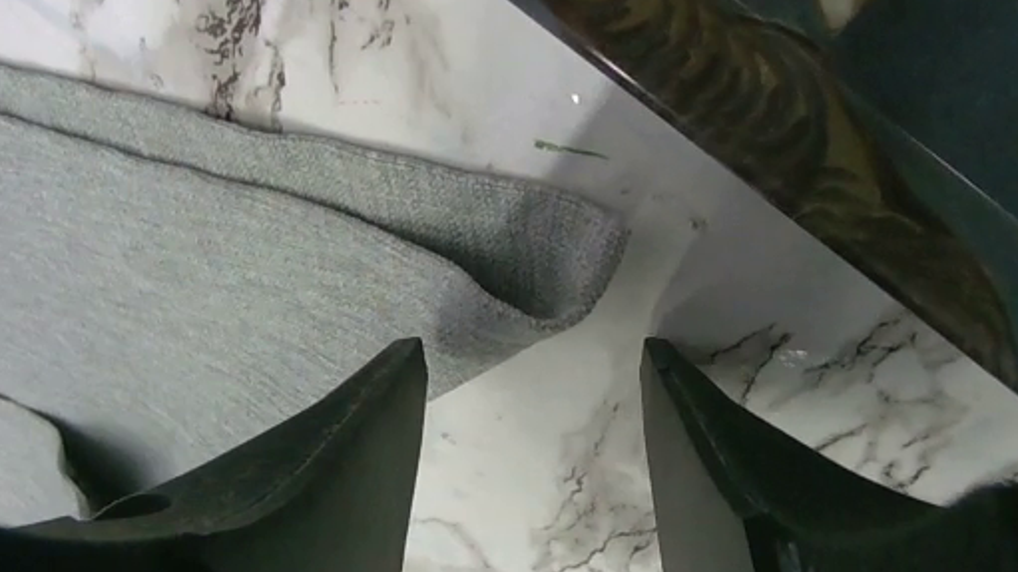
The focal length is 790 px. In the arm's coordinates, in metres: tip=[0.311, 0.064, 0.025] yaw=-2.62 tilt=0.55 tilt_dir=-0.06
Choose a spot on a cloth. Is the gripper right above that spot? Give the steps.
Cloth: pixel (162, 274)
Spot straight below the gripper: (545, 343)
Offset right in the image ≈ -0.120 m
Offset up in the image ≈ -0.021 m (measured in the arm's xy plane; from this camera angle, the point appears above the landing spot)
Image right, in the arm's axes = (cos(yaw), sin(yaw)) = (cos(-2.62), sin(-2.62)) = (-0.867, -0.498)
Image up, in the arm's axes = (-sin(yaw), cos(yaw)) = (0.498, -0.867)
Move = offset right * image right + offset up * image up = -0.120 * (-0.867, -0.498) + (-0.021) * (0.498, -0.867) = (0.094, 0.078) m
Target = tip + move = (0.311, 0.064) + (0.094, 0.078) = (0.405, 0.142) m
Length of the move = sqrt(0.094^2 + 0.078^2) = 0.122 m
Lined up (within 0.02 m)? 0.122 >= 0.02, so no
